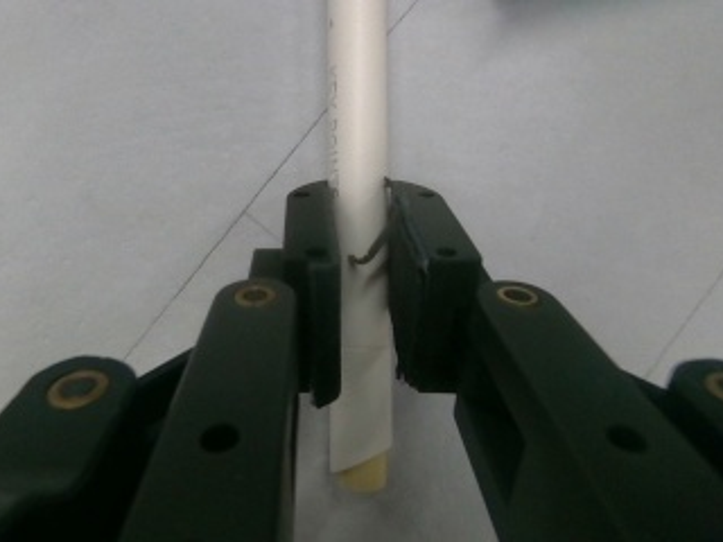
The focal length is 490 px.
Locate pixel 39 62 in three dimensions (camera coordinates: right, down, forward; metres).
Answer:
(-0.073, -0.047, 0.105)

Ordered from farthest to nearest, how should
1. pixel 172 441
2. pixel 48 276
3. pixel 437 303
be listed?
pixel 48 276
pixel 437 303
pixel 172 441

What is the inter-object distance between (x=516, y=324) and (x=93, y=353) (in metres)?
0.09

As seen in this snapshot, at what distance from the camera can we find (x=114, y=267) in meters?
0.10

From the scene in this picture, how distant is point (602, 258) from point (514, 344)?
55 millimetres

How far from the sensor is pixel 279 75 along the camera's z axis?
110mm

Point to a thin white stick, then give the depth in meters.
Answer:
(358, 111), 0.101 meters

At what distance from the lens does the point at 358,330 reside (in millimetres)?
98

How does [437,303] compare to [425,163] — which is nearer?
[437,303]

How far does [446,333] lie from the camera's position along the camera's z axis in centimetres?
8.5

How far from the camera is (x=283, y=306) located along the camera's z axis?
0.248 feet

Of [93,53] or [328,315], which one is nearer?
[328,315]

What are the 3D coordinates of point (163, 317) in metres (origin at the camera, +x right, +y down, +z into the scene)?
(-0.043, 0.010, 0.105)

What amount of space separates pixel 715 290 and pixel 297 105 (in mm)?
101

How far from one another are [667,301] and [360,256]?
0.228 ft

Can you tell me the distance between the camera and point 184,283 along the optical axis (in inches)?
4.15

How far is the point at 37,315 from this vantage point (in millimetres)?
102

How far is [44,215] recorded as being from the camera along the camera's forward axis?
104 millimetres
